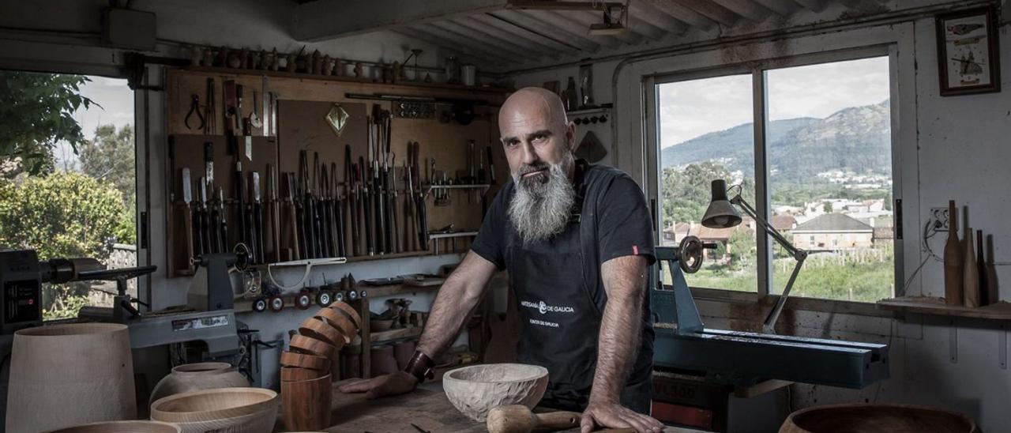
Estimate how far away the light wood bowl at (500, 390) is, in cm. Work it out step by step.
Edge pixels: (442, 386), (548, 380)
Physical span parallel to the image plane ≈ 25.2 cm
Span in the image = √((548 - 442)² + (386 - 380)²) = 106 px
Focal length ≈ 890 px
Depth = focal length · physical span / span in the image = 890 · 25.2 / 106 = 211.6 cm
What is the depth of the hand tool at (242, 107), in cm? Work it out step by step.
Edge pixels: (242, 85), (246, 135)
Physical span parallel to the image plane ≈ 34.3 cm
Span in the image = √((246 - 242)² + (135 - 85)²) = 50 px
Depth = focal length · physical span / span in the image = 890 · 34.3 / 50 = 610.5 cm
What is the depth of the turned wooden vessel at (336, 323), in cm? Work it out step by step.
Edge pixels: (322, 308), (355, 337)
Physical span parallel to the image plane ≈ 10.6 cm
Span in the image = √((355 - 322)² + (337 - 308)²) = 44 px
Depth = focal length · physical span / span in the image = 890 · 10.6 / 44 = 214.4 cm
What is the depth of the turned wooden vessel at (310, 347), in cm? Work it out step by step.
Edge pixels: (289, 341), (337, 352)
Physical span parallel to the image plane ≈ 11.7 cm
Span in the image = √((337 - 289)² + (352 - 341)²) = 49 px
Depth = focal length · physical span / span in the image = 890 · 11.7 / 49 = 212.5 cm
